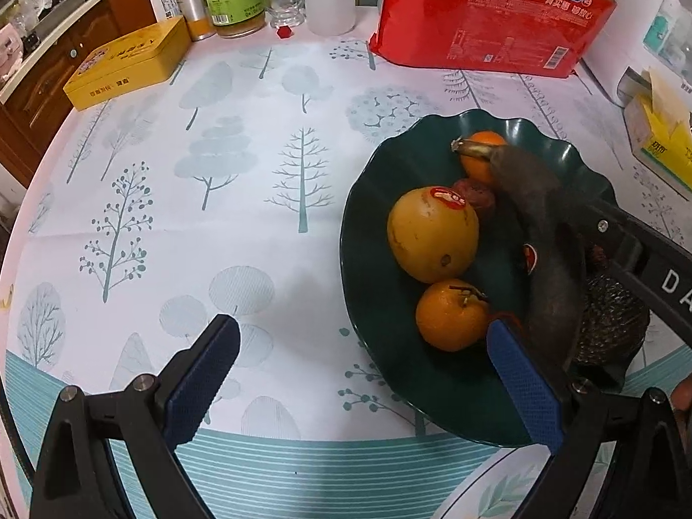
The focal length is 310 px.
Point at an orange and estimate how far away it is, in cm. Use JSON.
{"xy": [452, 319], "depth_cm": 14.6}
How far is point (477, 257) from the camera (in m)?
0.19
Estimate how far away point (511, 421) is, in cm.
13.4
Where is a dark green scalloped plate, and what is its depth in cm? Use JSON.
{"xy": [457, 389], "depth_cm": 14.9}
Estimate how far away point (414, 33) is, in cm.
24.7
